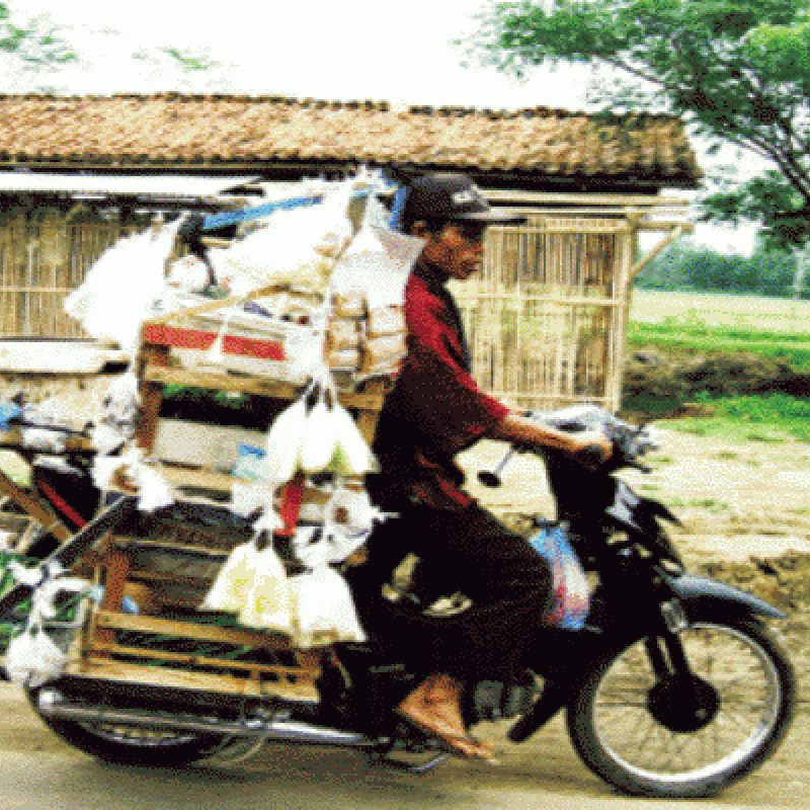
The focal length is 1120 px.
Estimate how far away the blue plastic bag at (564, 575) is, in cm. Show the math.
Edges: (553, 525), (571, 630)
True span ≈ 30.3 cm
Apparent span = √((571 − 553)² + (630 − 525)²) = 107 px
Depth = focal length × true span ÷ apparent span = 1120 × 30.3 ÷ 107 = 317.2 cm
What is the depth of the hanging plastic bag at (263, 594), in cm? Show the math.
Edges: (269, 544), (256, 628)
True span ≈ 21.4 cm
Apparent span = √((269 − 256)² + (628 − 544)²) = 85 px
Depth = focal length × true span ÷ apparent span = 1120 × 21.4 ÷ 85 = 282.0 cm
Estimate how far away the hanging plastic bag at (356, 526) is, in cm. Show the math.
Edges: (378, 509), (330, 561)
True span ≈ 18.5 cm
Apparent span = √((378 − 330)² + (561 − 509)²) = 71 px
Depth = focal length × true span ÷ apparent span = 1120 × 18.5 ÷ 71 = 291.8 cm
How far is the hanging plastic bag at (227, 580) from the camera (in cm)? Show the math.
Edges: (254, 539), (215, 611)
True span ≈ 20.4 cm
Apparent span = √((254 − 215)² + (611 − 539)²) = 82 px
Depth = focal length × true span ÷ apparent span = 1120 × 20.4 ÷ 82 = 278.6 cm
